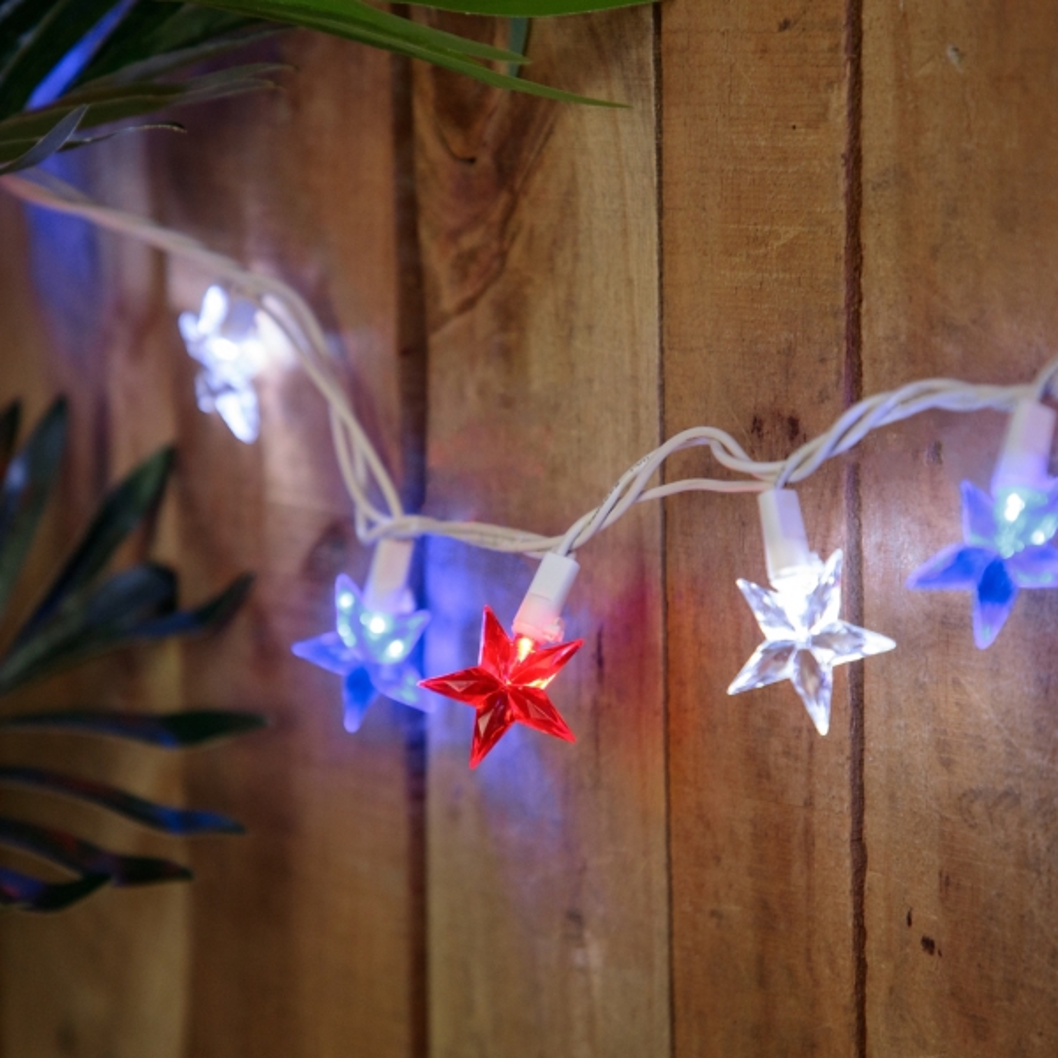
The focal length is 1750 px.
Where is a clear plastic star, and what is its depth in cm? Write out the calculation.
Pixel: (804, 637)
Edge pixels: (817, 561), (820, 734)
Size in the image = √((820 - 817)² + (734 - 561)²) = 173 px
True size ≈ 4.1 cm
Depth = focal length · true size / size in the image = 1750 · 4.1 / 173 = 41.5 cm
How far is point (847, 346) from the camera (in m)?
0.46
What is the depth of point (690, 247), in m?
0.48
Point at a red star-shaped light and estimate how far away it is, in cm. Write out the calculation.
Pixel: (508, 686)
Edge pixels: (473, 706), (582, 640)
Size in the image = √((582 - 473)² + (706 - 640)²) = 127 px
True size ≈ 3.1 cm
Depth = focal length · true size / size in the image = 1750 · 3.1 / 127 = 42.7 cm
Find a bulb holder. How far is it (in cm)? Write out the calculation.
Pixel: (783, 535)
Edge pixels: (774, 489), (792, 573)
Size in the image = √((792 - 774)² + (573 - 489)²) = 86 px
True size ≈ 2.1 cm
Depth = focal length · true size / size in the image = 1750 · 2.1 / 86 = 42.7 cm
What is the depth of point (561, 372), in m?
0.50
